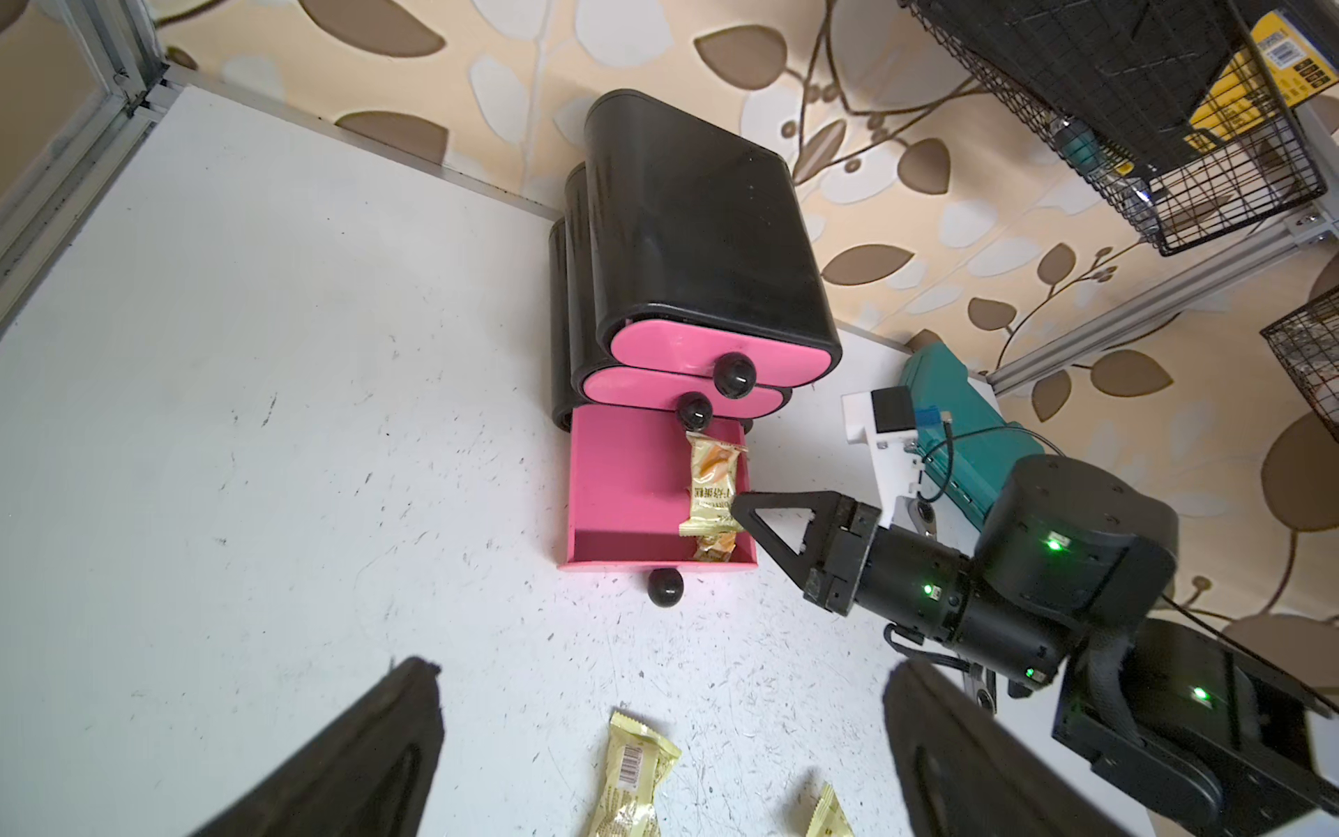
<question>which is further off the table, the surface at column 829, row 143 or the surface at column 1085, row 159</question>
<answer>The surface at column 1085, row 159 is higher.</answer>
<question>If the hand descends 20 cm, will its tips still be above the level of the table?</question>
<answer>yes</answer>
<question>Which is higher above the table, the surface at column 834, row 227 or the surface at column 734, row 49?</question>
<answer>The surface at column 734, row 49 is higher.</answer>
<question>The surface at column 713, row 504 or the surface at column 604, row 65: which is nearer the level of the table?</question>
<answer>It's the surface at column 713, row 504.</answer>
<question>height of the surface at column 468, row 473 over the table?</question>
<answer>Its height is 0.0 cm.</answer>
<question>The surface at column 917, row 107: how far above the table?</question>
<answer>Its height is 24.4 cm.</answer>
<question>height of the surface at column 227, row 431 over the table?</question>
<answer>Its height is 0.0 cm.</answer>
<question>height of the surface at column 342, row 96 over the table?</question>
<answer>Its height is 1.8 cm.</answer>
